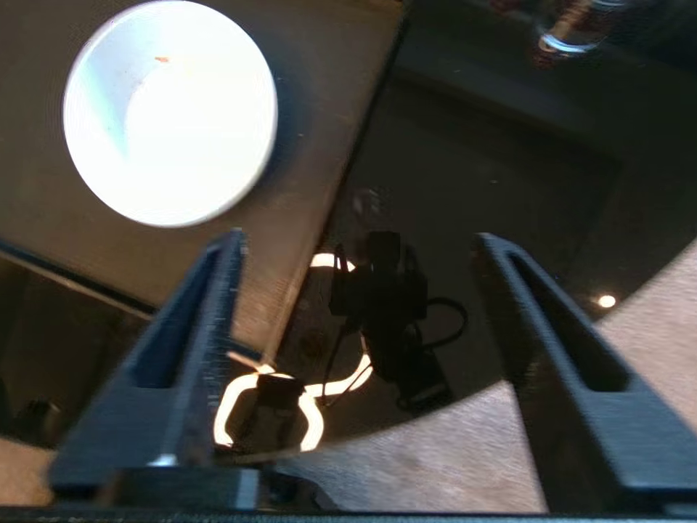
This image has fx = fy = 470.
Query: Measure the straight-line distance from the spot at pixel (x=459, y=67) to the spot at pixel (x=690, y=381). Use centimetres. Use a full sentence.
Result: The Euclidean distance from the spot at pixel (x=459, y=67) to the spot at pixel (x=690, y=381) measures 64.7 cm.
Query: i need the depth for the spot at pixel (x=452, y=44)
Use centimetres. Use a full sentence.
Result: Relative to the camera, the spot at pixel (x=452, y=44) sits at a depth of 29.7 cm.
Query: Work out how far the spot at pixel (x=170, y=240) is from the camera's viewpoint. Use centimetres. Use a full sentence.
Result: The distance from the camera to the spot at pixel (x=170, y=240) is 29.9 cm.
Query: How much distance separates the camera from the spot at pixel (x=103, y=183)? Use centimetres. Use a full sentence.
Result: The spot at pixel (x=103, y=183) lies at roughly 27.4 cm from the camera.
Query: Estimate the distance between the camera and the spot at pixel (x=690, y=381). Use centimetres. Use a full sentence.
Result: In this image, the depth of the spot at pixel (x=690, y=381) is roughly 69.3 cm.
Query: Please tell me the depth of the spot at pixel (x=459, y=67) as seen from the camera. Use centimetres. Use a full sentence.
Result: The camera is separated from the spot at pixel (x=459, y=67) by 29.7 cm.
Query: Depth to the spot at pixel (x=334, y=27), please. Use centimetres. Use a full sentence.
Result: From the viewpoint of this photo, the spot at pixel (x=334, y=27) is 29.3 cm away.
